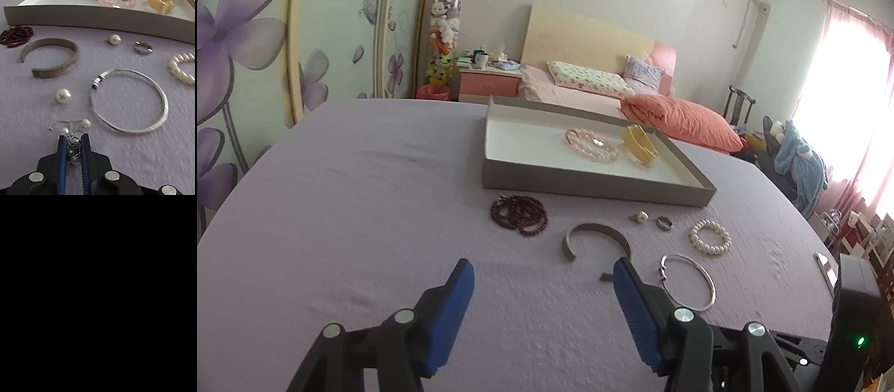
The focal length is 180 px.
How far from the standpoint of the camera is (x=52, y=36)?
23.1 cm

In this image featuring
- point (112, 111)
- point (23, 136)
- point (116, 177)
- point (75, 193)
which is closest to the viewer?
point (116, 177)

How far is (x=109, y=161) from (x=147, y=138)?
0.166 feet

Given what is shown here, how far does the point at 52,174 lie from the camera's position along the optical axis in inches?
3.21

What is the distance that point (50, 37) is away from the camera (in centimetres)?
21.2

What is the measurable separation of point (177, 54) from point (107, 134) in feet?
0.48

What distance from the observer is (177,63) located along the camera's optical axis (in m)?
0.20

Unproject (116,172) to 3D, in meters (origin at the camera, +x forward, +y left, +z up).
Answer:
(0.081, -0.010, -0.035)

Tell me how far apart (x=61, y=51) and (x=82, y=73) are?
0.05 m

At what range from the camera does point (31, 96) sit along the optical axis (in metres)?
0.16

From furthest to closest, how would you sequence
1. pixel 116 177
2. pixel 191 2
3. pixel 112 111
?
pixel 191 2
pixel 112 111
pixel 116 177

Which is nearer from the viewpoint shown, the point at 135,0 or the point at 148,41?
the point at 148,41

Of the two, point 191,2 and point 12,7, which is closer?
point 12,7

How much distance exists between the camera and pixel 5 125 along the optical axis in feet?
0.45

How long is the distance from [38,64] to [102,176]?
147 mm

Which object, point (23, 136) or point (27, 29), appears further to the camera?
point (27, 29)

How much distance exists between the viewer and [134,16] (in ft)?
0.73

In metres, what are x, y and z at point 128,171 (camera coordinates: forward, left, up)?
(0.117, -0.022, -0.050)

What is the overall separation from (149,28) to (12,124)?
0.20 meters

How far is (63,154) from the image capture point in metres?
0.10

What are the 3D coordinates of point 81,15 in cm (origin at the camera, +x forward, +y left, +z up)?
(23.3, 1.9, 11.2)

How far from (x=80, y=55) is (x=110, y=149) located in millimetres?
114

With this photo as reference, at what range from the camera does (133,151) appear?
0.417ft
